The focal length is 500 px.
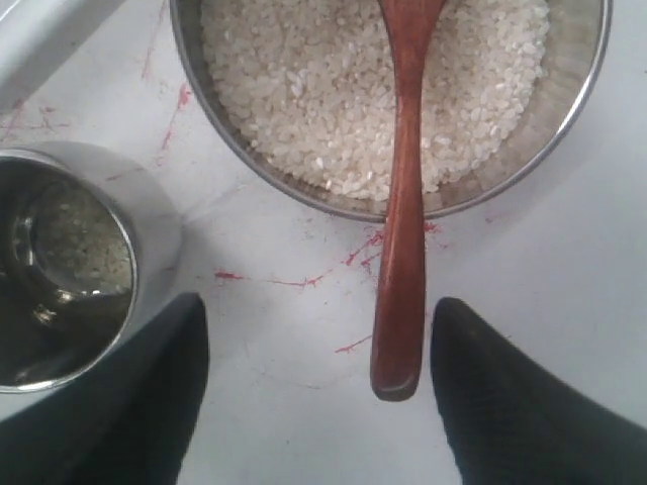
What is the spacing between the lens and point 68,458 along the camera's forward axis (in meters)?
0.063

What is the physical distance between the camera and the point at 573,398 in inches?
3.05

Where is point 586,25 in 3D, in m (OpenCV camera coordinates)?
(0.084, -0.061, 0.159)

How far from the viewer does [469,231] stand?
230mm

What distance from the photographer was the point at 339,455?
0.228 metres

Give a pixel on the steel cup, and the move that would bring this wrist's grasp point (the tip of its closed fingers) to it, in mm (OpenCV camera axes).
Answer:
[71,263], offset (-103, -16, 84)

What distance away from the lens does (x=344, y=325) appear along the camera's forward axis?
0.739ft

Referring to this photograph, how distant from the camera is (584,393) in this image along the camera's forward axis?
0.240 m

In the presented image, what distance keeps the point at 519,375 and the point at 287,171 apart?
0.103 metres

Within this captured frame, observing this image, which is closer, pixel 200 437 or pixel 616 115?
pixel 200 437

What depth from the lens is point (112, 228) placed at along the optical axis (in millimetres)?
203

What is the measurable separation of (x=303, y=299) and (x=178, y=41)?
0.120 meters

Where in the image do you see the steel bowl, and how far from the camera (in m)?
(581,91), 0.155 m

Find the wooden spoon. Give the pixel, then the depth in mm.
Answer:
(401,254), 131 mm

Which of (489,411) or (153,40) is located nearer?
(489,411)

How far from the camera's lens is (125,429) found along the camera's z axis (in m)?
0.073

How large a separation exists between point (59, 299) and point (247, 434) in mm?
99

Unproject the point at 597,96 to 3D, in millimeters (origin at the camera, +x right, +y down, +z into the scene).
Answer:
(128, -57, 234)

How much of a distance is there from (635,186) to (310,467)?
0.200m
